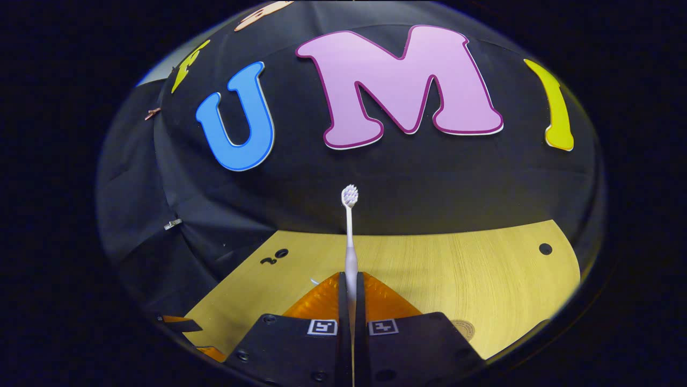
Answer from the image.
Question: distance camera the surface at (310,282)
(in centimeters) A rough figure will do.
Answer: 39 centimeters, roughly.

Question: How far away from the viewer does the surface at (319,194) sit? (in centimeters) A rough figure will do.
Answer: It's roughly 44 centimeters from the lens.

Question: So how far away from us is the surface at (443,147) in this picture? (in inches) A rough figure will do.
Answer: I'd say 11 inches.

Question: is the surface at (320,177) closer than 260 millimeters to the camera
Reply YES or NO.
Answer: NO

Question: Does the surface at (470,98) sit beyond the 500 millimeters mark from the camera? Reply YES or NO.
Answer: NO

